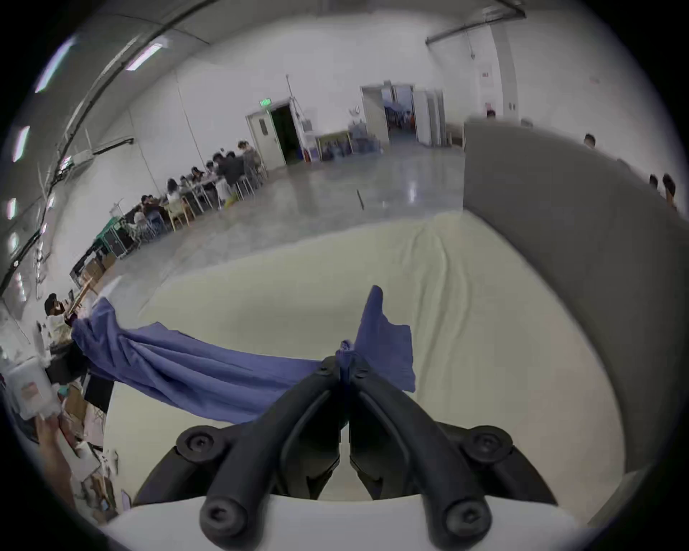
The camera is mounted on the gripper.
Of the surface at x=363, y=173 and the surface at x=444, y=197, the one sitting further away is the surface at x=363, y=173.
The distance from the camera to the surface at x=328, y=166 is 4.5m.
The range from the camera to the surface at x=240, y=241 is 2.3m.
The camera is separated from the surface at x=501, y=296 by 0.5m.
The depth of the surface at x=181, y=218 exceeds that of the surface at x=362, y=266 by 3.4m.
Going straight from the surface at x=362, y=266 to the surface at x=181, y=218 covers 5.8m.
